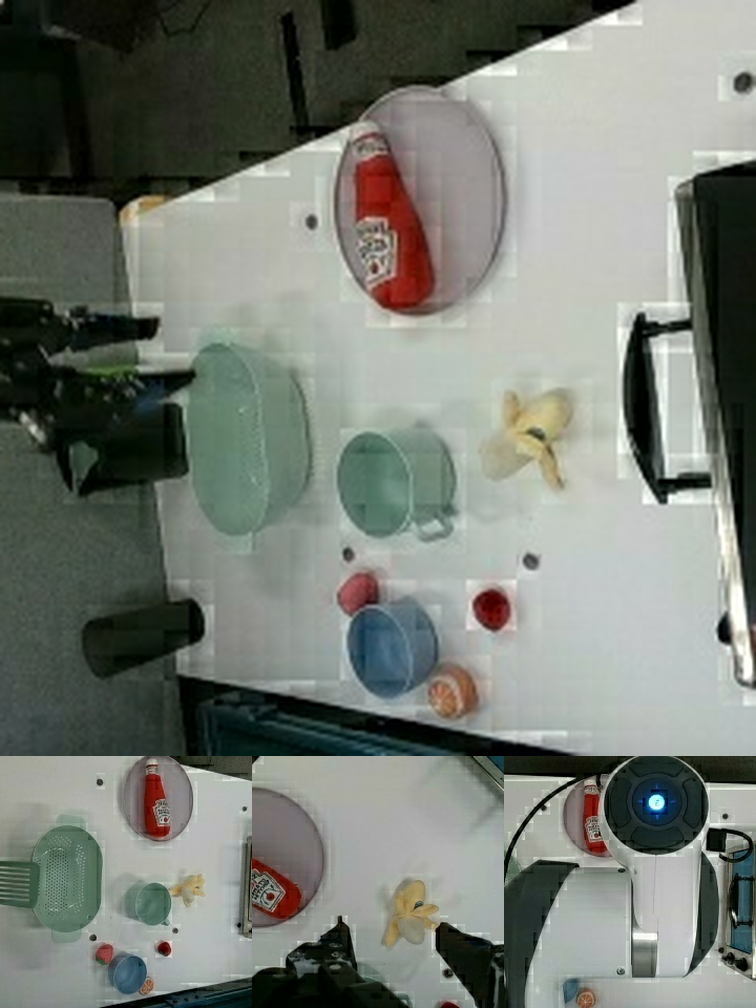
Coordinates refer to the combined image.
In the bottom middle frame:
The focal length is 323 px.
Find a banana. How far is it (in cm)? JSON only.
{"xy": [409, 913], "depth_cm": 58.6}
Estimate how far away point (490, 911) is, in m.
0.60
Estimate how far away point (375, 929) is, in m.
0.59
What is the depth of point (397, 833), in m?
0.58
